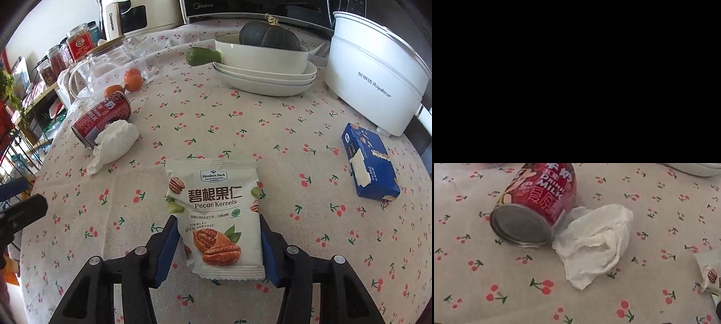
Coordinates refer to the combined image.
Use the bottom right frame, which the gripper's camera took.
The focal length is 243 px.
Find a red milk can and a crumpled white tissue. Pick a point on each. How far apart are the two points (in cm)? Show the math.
Red milk can: pixel (535, 199), depth ~ 16.7 cm
Crumpled white tissue: pixel (593, 243), depth ~ 18.1 cm
Difference in the image plane ~ 5.2 cm
Depth difference = 18.1 - 16.7 = 1.4 cm
Straight-line distance = sqrt(difference in the image plane**2 + depth difference**2) = sqrt(5.2**2 + 1.4**2) = 5.4 cm
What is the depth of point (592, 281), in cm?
18.3
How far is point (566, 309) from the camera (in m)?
0.171
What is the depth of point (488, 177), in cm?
25.0
